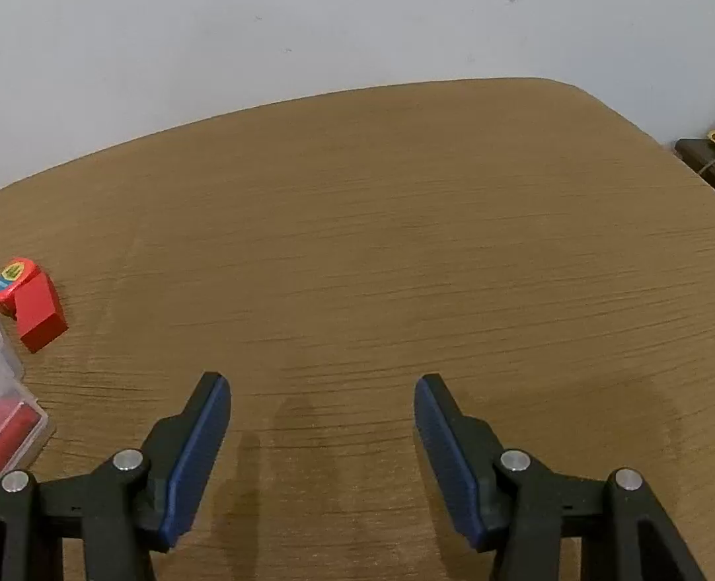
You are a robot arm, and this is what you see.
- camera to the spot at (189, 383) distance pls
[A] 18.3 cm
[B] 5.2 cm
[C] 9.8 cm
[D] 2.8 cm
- [A] 18.3 cm
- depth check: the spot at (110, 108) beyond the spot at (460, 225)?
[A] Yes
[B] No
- [A] Yes
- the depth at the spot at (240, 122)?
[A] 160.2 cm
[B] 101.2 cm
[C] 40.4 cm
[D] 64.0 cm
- [C] 40.4 cm
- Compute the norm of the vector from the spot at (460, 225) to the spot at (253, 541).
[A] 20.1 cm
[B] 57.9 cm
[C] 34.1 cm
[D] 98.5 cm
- [A] 20.1 cm
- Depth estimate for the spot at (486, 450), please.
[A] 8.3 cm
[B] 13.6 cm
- [A] 8.3 cm
